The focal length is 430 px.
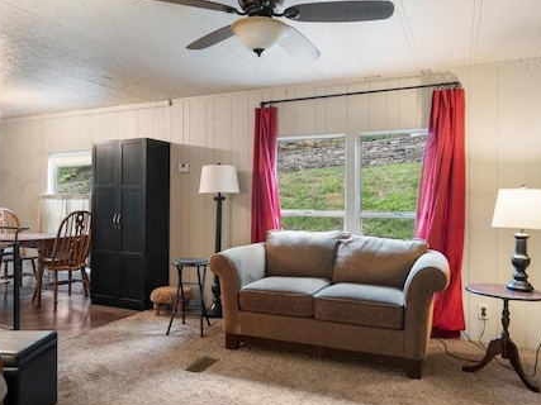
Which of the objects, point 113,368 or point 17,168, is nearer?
point 113,368

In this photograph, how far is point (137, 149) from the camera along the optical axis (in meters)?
4.66

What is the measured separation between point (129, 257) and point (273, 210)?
5.55ft

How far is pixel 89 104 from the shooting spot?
5142 mm

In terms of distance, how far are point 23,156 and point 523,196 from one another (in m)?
6.03

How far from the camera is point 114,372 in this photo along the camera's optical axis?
9.54 feet

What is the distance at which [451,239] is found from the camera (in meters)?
3.70

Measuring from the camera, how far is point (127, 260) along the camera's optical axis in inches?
185

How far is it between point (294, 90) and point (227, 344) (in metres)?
2.53

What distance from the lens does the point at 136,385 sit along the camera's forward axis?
8.94ft

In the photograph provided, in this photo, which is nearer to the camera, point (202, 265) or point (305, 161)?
point (202, 265)

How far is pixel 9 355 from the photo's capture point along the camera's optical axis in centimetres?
210

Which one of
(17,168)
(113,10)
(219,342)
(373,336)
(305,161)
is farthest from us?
(17,168)

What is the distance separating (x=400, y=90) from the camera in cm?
395

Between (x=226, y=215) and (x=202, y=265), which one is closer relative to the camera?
(x=202, y=265)

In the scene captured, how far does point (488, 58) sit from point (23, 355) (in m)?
3.86

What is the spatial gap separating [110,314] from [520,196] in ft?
12.5

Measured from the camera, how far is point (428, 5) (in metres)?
2.56

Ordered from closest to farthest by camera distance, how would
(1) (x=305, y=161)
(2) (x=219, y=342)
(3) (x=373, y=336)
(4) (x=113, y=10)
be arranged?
(4) (x=113, y=10), (3) (x=373, y=336), (2) (x=219, y=342), (1) (x=305, y=161)

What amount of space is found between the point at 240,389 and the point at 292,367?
1.64ft

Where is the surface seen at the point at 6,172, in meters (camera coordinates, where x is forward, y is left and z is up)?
(6.04, 3.82, 0.43)

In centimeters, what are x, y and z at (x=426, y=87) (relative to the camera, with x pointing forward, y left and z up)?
(386, -138, 102)

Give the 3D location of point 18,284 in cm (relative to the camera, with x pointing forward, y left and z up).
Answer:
(344, 205, -66)
